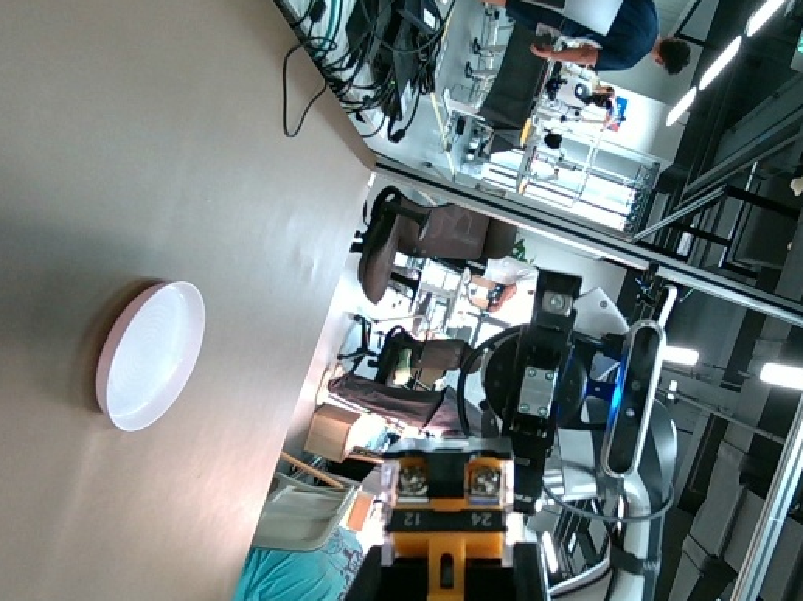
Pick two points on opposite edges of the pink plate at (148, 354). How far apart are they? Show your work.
Actual size ≈ 17.9 cm
Opposite edges: (113, 426), (185, 282)
Size in the image = √((185 − 113)² + (426 − 282)²) = 161 px
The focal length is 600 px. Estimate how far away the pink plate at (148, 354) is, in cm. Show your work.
Distance from the camera = focal length × actual size / size in the image = 600 × 17.9 / 161 = 66.7 cm
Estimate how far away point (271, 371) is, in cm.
112.1
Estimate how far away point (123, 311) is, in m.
0.620
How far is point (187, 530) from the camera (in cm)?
98.1
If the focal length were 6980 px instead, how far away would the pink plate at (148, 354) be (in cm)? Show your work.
Distance from the camera = focal length × actual size / size in the image = 6980 × 17.9 / 161 = 776.0 cm
